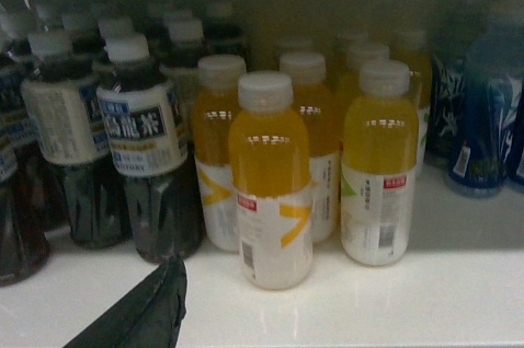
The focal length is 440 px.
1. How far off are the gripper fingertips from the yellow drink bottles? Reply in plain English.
From the fingertips, the distance to the yellow drink bottles comes to 0.231 metres.
